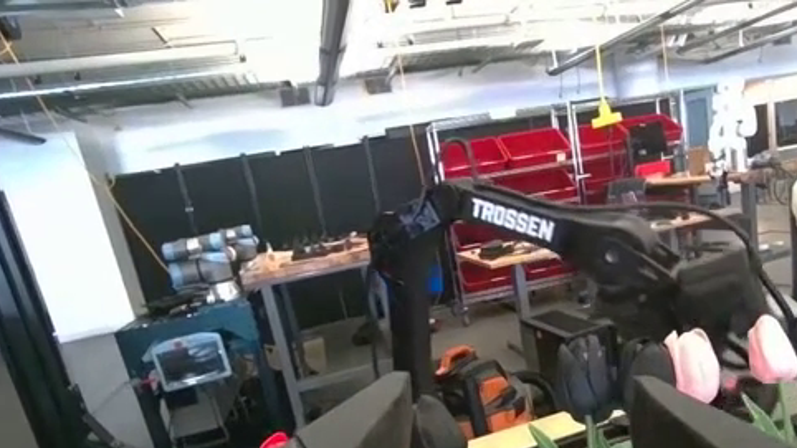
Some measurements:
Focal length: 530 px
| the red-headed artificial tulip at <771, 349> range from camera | 36.8 centimeters |
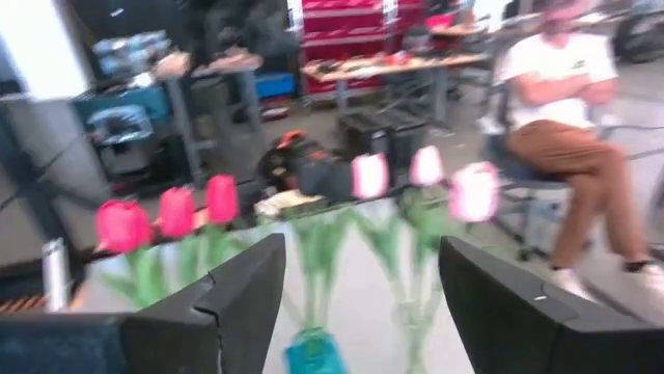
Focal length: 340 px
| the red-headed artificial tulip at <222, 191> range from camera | 36.2 centimeters |
